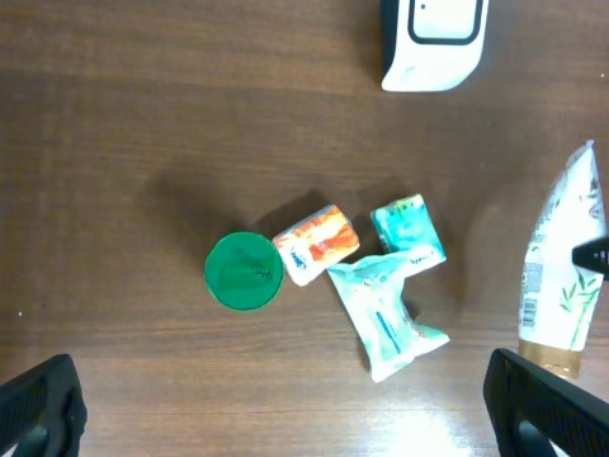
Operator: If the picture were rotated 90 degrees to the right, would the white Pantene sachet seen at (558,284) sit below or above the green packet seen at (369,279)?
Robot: Below.
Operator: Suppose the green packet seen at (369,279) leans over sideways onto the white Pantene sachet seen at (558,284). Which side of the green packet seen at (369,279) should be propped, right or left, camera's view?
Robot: Right.
